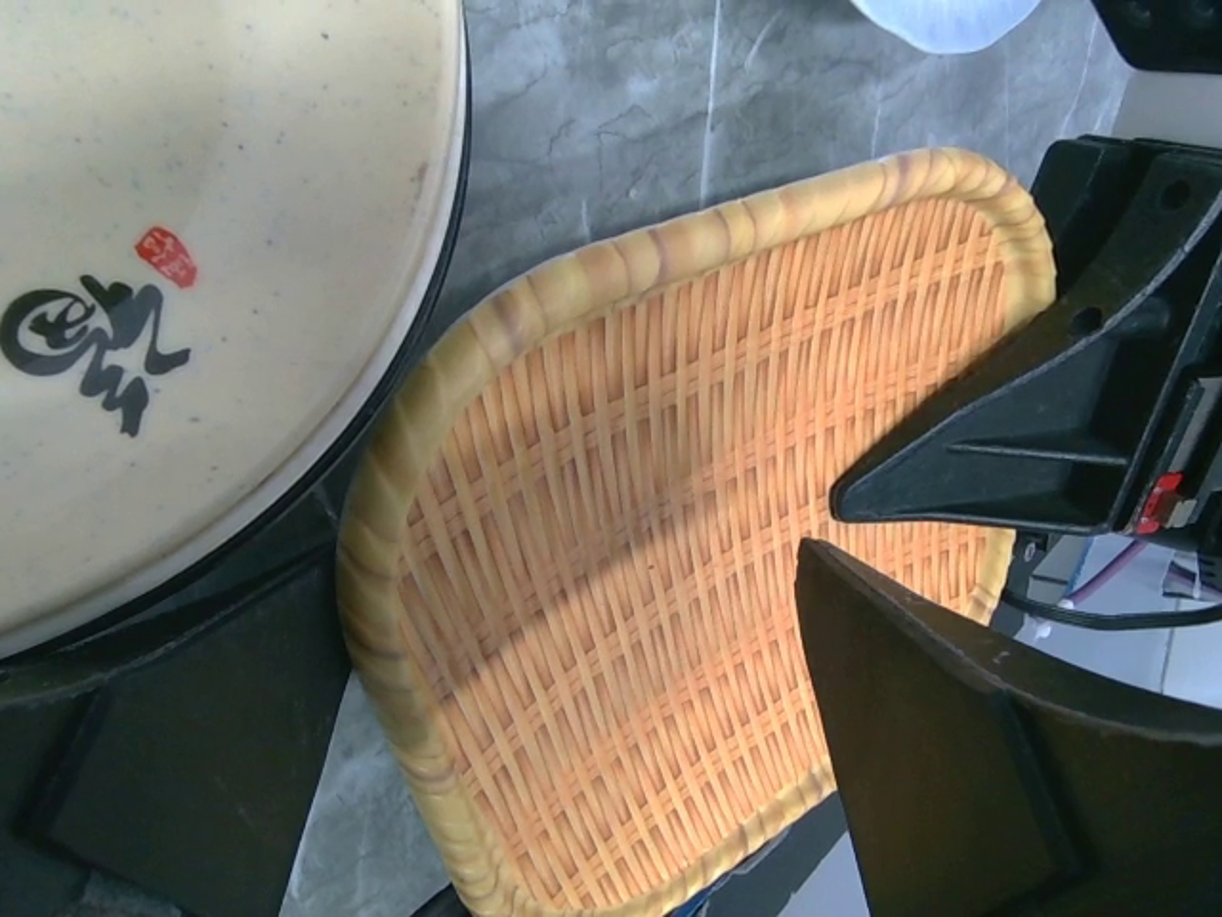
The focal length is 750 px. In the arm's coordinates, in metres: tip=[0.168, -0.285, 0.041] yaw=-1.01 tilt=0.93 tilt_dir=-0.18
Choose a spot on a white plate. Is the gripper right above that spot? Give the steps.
White plate: at (231, 170)
Going straight down, the gripper lands at: (540, 535)
Gap right in the image ≈ -0.057 m
Gap up in the image ≈ 0.067 m
Image right, in the arm's axes = (cos(yaw), sin(yaw)) = (cos(-1.01), sin(-1.01)) = (0.532, -0.847)
Image up, in the arm's axes = (-sin(yaw), cos(yaw)) = (0.847, 0.532)
Move = gap right × image right + gap up × image up = -0.057 × (0.532, -0.847) + 0.067 × (0.847, 0.532) = (0.026, 0.084) m
Target = tip + move = (0.168, -0.285) + (0.026, 0.084) = (0.194, -0.201) m
Length of the move = √(0.026² + 0.084²) = 0.088 m
Lined up (within 0.02 m)? 0.088 ≥ 0.02, so no
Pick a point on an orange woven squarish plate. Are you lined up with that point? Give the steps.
Orange woven squarish plate: at (596, 478)
Going straight down, the gripper lands at: (540, 535)
Gap right in the image ≈ 0.014 m
Gap up in the image ≈ 0.010 m
Image right, in the arm's axes = (cos(yaw), sin(yaw)) = (cos(-1.01), sin(-1.01)) = (0.532, -0.847)
Image up, in the arm's axes = (-sin(yaw), cos(yaw)) = (0.847, 0.532)
Move = gap right × image right + gap up × image up = 0.014 × (0.532, -0.847) + 0.010 × (0.847, 0.532) = (0.016, -0.007) m
Target = tip + move = (0.168, -0.285) + (0.016, -0.007) = (0.184, -0.292) m
Length of the move = √(0.016² + (-0.007)²) = 0.017 m
Lined up (within 0.02 m)? 0.017 < 0.02, so yes
